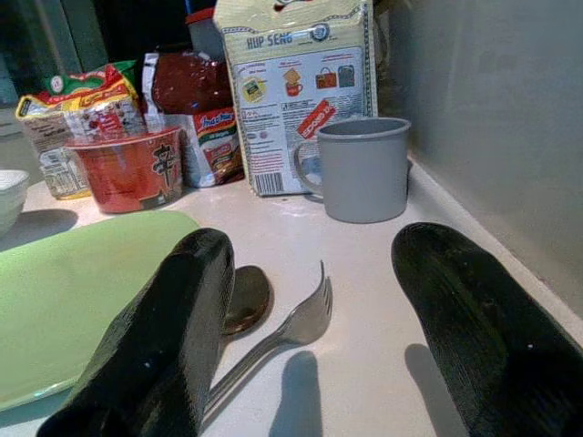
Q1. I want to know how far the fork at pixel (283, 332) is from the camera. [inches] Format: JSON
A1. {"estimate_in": 7.5}

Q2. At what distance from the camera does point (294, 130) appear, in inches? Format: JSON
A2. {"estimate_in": 15.1}

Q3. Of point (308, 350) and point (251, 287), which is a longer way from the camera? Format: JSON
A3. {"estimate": "point (251, 287)"}

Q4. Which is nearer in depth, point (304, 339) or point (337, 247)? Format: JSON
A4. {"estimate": "point (304, 339)"}

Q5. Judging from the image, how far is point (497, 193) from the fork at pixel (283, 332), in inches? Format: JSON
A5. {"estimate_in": 5.5}

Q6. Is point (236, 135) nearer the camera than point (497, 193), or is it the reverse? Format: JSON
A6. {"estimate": "point (497, 193)"}

